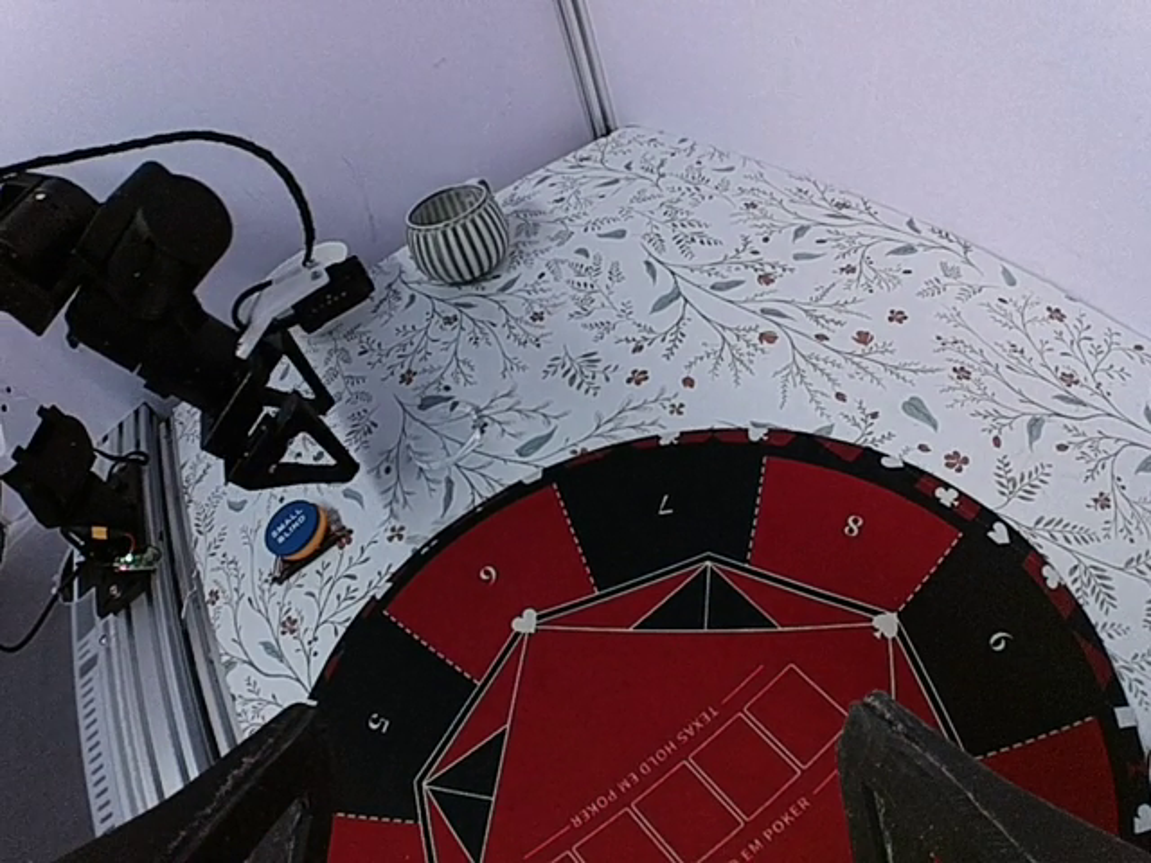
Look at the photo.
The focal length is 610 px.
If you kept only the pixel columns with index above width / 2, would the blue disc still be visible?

no

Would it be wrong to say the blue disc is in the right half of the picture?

yes

